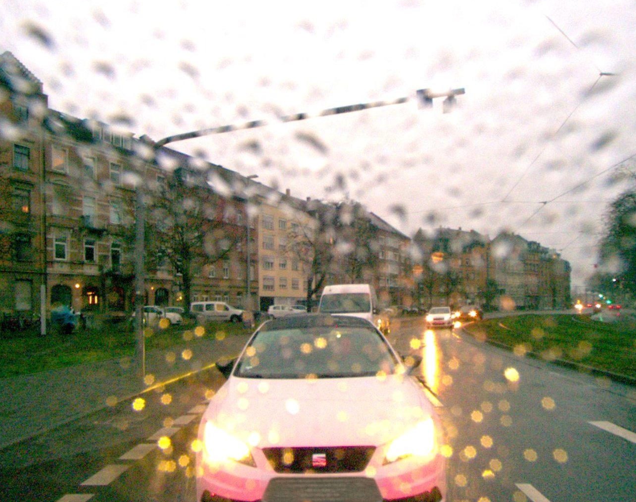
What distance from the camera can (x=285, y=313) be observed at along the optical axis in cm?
4248

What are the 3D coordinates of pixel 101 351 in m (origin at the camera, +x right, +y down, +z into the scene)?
(-7.92, 3.65, 15.80)

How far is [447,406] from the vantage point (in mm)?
7018

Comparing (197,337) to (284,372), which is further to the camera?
(197,337)

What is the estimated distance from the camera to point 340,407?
3252 mm

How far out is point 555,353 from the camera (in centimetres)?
1300

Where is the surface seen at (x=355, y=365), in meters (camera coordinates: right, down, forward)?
(0.40, 1.24, 4.76)

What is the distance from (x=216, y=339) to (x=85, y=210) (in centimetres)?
2514

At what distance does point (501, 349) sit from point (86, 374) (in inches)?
498

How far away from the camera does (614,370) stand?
9.61 m

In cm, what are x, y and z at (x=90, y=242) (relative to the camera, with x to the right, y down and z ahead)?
(-2292, -71, 4495)

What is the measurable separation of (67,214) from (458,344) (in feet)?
112

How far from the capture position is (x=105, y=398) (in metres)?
8.14

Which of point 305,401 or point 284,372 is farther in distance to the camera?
point 284,372

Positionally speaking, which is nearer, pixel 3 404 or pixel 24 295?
pixel 3 404

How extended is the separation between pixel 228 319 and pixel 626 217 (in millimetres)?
36677

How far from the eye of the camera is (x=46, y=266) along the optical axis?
35.7m

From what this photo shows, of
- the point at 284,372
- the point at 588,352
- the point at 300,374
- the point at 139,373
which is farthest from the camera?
the point at 588,352

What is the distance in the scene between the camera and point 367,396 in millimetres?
3450

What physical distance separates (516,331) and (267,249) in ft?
135

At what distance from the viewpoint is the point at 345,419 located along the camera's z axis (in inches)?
120

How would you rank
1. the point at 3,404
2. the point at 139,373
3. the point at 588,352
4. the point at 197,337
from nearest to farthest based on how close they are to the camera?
the point at 3,404 < the point at 139,373 < the point at 588,352 < the point at 197,337

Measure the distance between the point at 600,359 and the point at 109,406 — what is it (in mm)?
11757
